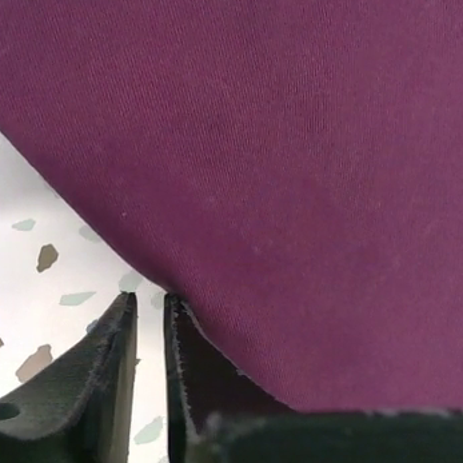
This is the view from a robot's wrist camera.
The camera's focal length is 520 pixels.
**Question:** From the jaws, how far left or right is the cloth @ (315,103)?
**Answer:** Right: 43 mm

